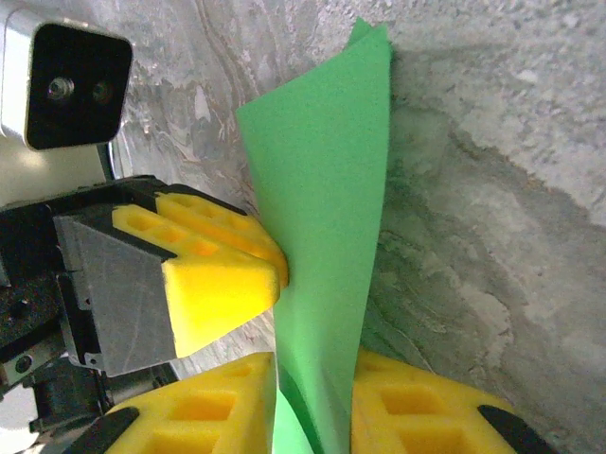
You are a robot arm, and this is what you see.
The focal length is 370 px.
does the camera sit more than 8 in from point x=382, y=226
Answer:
No
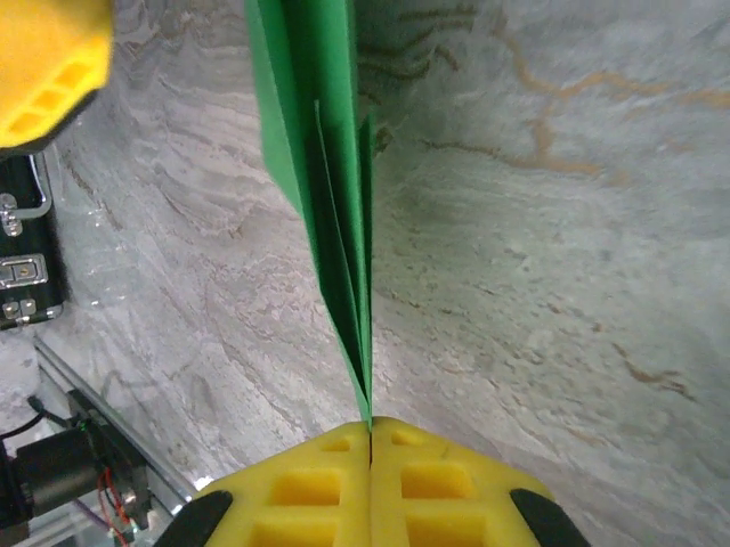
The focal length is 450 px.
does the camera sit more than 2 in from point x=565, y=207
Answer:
Yes
